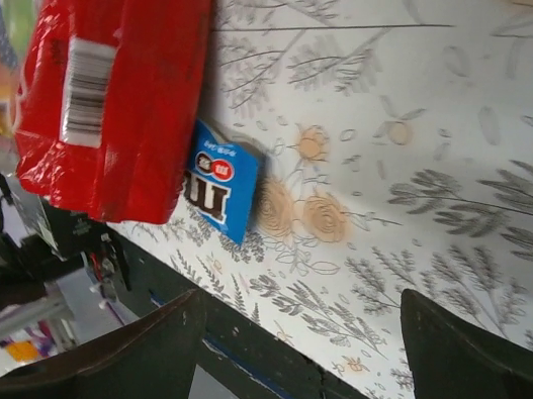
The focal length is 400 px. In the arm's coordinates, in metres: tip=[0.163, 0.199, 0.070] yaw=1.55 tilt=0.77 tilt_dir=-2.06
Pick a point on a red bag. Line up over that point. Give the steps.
Red bag: pixel (112, 76)
Going straight down, the gripper lands at: (384, 237)
Error right in the image: about -0.110 m
Error up in the image: about 0.068 m
Image right, in the arm's axes = (cos(yaw), sin(yaw)) = (cos(1.55), sin(1.55)) = (0.021, 1.000)
Image up, in the arm's axes = (-sin(yaw), cos(yaw)) = (-1.000, 0.021)
Move = error right * image right + error up * image up = -0.110 * (0.021, 1.000) + 0.068 * (-1.000, 0.021) = (-0.070, -0.109) m
New position = tip + move = (0.163, 0.199) + (-0.070, -0.109) = (0.093, 0.090) m
Distance to move = sqrt((-0.070)^2 + (-0.109)^2) = 0.130 m
Already lined up (within 0.02 m)? 0.130 >= 0.02, so no
